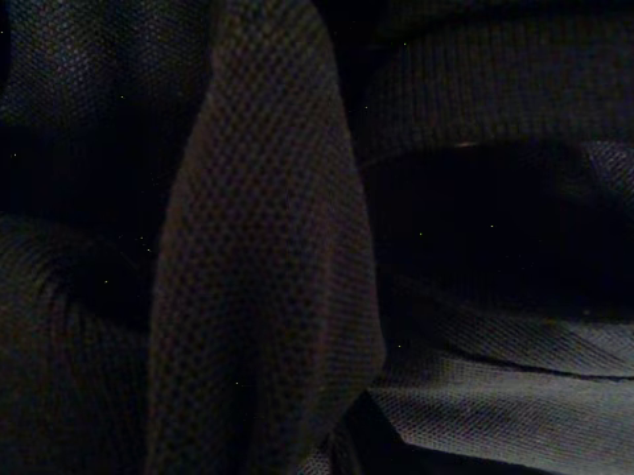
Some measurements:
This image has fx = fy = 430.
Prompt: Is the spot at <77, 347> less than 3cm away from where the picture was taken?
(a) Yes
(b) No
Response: (b)

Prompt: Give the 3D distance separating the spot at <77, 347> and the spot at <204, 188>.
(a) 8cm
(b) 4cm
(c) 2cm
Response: (b)

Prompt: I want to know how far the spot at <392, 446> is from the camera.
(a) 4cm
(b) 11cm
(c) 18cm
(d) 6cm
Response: (d)

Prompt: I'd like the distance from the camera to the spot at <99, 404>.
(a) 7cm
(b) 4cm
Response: (a)

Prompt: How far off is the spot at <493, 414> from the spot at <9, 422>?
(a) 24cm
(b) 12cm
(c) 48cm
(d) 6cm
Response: (b)

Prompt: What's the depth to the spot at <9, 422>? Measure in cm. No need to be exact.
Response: 7cm.

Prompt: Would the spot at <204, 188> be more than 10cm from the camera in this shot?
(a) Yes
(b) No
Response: (b)

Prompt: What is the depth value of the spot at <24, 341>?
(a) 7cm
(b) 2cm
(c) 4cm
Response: (a)

